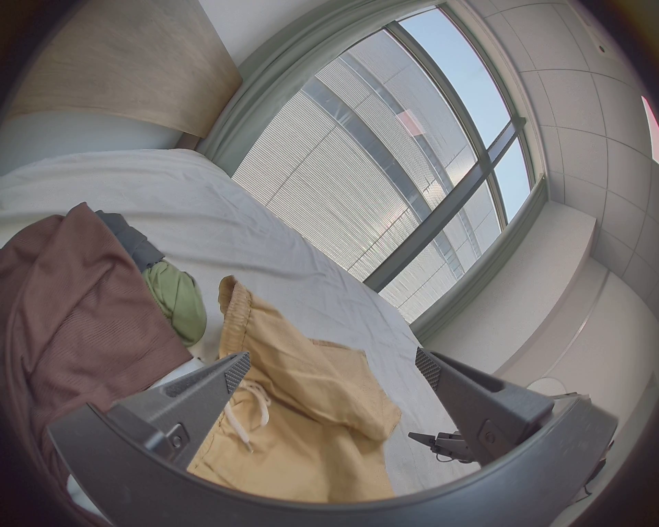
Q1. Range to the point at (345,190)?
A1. approximately 116.4 cm

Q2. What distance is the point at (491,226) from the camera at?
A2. approximately 151.3 cm

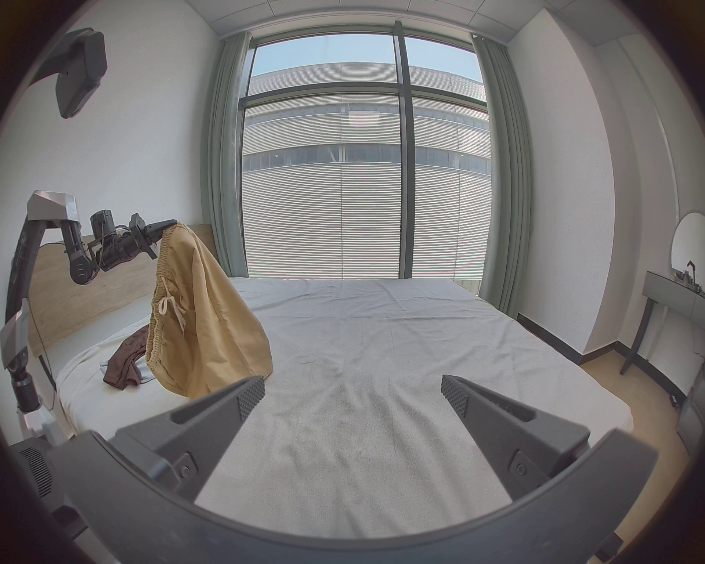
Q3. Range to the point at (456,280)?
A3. approximately 150.9 cm

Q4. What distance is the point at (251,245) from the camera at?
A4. approximately 155.0 cm

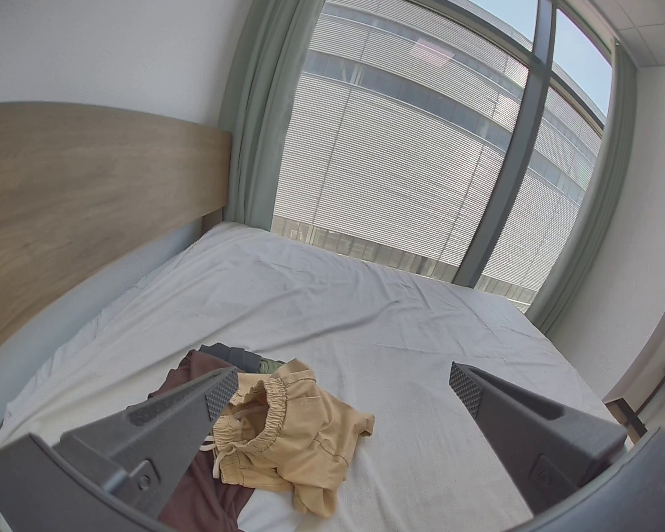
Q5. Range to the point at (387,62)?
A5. approximately 97.3 cm

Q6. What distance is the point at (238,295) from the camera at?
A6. approximately 69.0 cm

